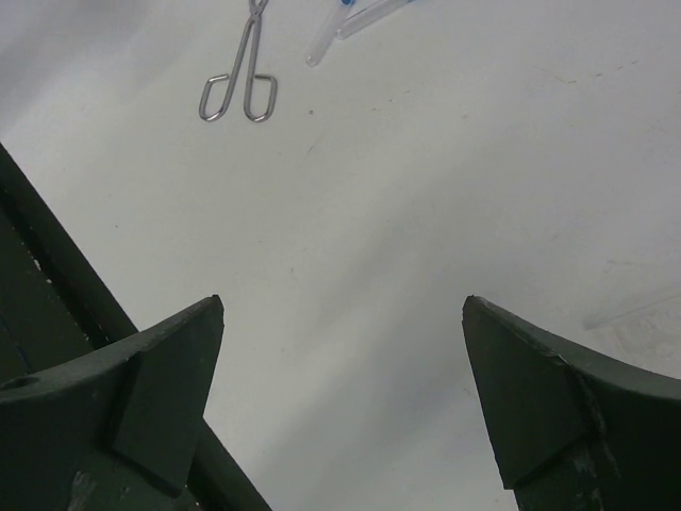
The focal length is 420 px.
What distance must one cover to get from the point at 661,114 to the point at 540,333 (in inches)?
11.58

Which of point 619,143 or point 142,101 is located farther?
point 142,101

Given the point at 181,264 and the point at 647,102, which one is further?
the point at 181,264

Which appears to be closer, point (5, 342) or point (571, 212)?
point (571, 212)

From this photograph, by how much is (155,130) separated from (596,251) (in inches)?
15.98

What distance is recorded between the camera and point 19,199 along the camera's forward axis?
448 mm

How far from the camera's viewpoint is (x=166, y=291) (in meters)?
0.37

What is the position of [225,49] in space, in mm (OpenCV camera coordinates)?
(-121, -210, 416)

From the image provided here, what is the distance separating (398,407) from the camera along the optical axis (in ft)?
0.98

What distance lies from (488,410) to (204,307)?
9.3 centimetres

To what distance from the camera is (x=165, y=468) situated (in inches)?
4.02

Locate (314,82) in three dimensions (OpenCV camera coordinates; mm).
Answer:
(-28, -161, 380)

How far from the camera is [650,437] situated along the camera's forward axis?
0.06 meters

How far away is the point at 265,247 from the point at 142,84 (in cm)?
23.9

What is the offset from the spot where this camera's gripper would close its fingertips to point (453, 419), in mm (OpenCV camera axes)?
(77, 96, 139)

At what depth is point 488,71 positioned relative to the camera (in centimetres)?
34.1

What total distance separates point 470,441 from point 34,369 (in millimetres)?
385

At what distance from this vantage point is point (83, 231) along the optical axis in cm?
40.8

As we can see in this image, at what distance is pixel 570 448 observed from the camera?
7.9 cm

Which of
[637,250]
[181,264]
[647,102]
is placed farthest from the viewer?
[181,264]

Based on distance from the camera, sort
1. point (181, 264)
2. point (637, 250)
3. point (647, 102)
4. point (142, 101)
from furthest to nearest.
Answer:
point (142, 101)
point (181, 264)
point (647, 102)
point (637, 250)

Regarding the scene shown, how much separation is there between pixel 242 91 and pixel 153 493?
375mm

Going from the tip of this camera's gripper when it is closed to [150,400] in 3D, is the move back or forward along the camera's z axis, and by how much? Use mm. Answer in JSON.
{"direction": "back", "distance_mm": 55}

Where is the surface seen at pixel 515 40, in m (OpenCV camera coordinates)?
(0.141, -0.180, 0.342)

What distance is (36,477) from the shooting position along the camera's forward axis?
0.206 ft

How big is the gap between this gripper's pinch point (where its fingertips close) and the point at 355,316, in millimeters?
175

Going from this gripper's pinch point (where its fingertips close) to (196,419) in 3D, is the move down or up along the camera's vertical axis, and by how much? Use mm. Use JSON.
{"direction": "down", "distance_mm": 31}
